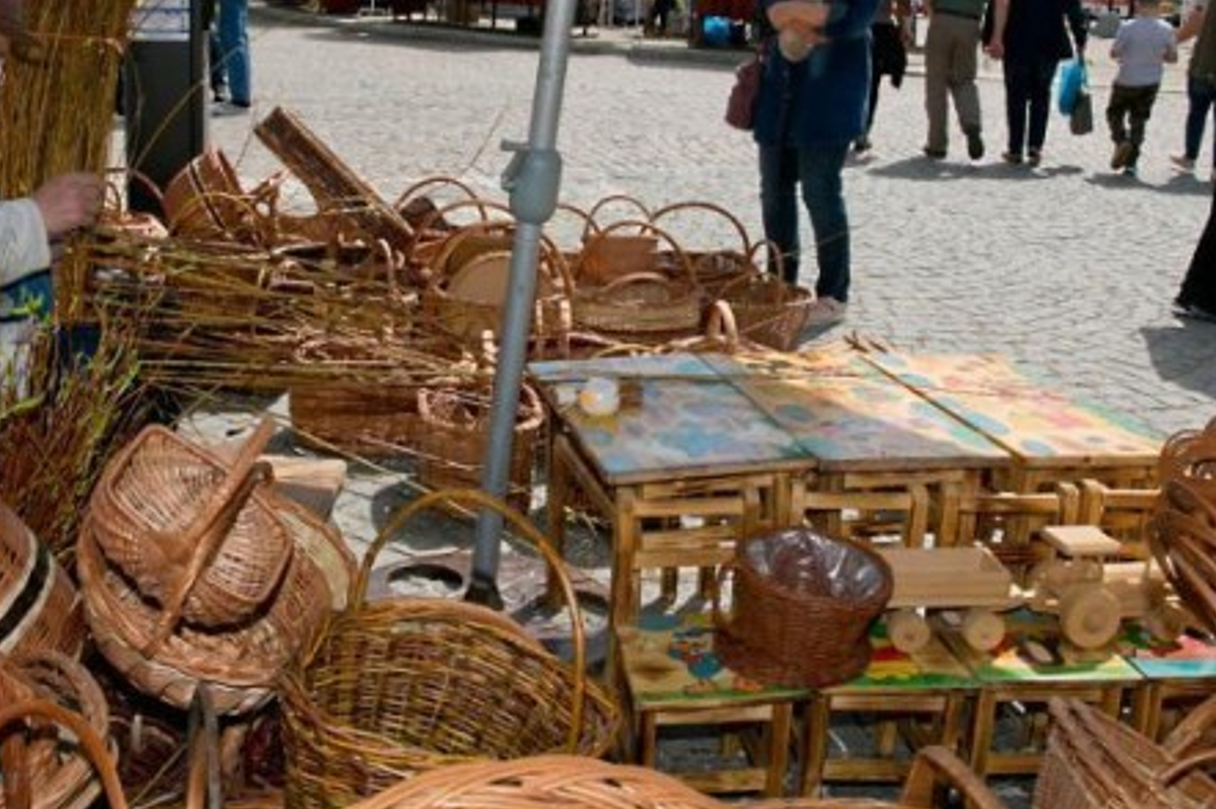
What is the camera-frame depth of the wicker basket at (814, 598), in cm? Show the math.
Edge pixels: (723, 608), (885, 608)
Real size across the line of sight ≈ 26.7 cm
Size in pixels = 885 − 723 = 162 px
Focal length ≈ 1340 px
Depth = focal length × real size / size in pixels = 1340 × 26.7 / 162 = 220.9 cm
